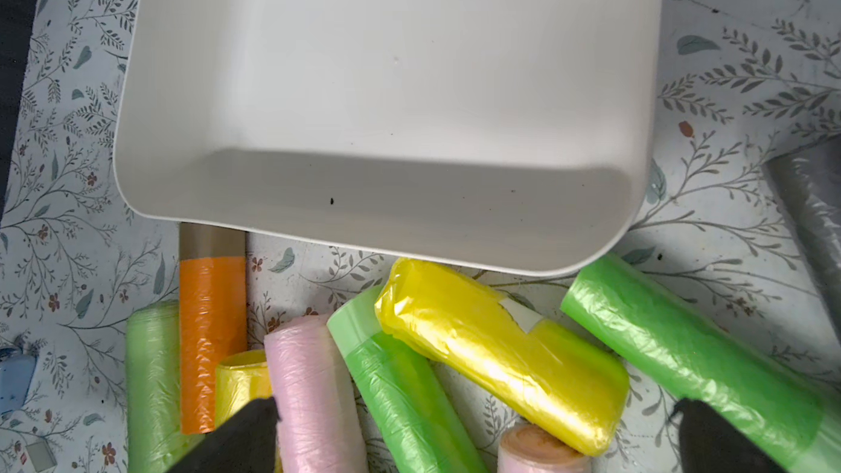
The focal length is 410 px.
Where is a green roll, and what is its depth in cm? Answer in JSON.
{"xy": [444, 472], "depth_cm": 23.1}
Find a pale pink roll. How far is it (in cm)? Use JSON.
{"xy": [544, 472], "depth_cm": 20.8}
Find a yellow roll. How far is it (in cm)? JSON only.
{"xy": [243, 371], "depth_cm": 27.6}
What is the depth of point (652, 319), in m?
0.20
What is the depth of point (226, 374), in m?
0.28
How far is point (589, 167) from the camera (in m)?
0.26
